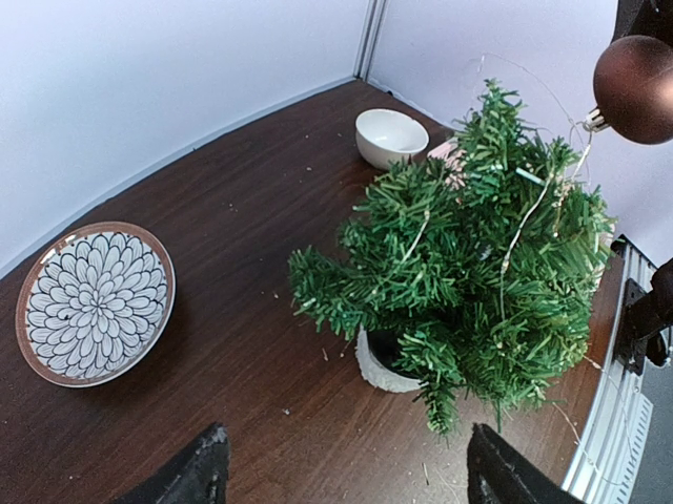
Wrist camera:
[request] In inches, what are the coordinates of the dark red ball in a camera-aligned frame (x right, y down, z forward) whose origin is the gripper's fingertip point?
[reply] (4.5, -4.3, 0.2)
